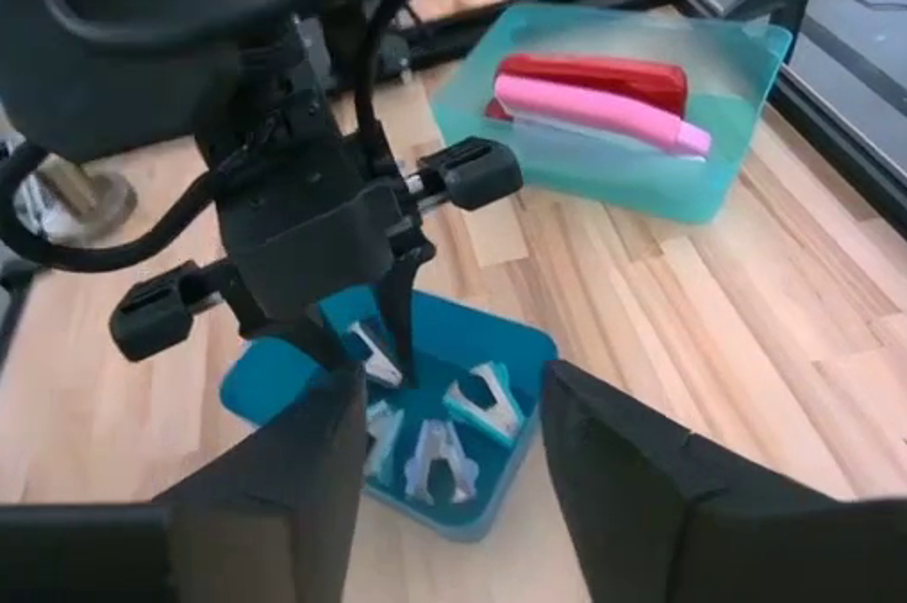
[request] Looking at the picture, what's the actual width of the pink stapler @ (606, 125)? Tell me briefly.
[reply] Approximately 0.035 m.
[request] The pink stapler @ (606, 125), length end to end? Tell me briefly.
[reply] 0.173 m end to end.
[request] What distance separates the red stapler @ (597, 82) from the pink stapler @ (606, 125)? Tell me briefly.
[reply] Straight line: 0.066 m.
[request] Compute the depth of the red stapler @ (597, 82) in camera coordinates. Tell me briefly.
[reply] Looks like 0.495 m.
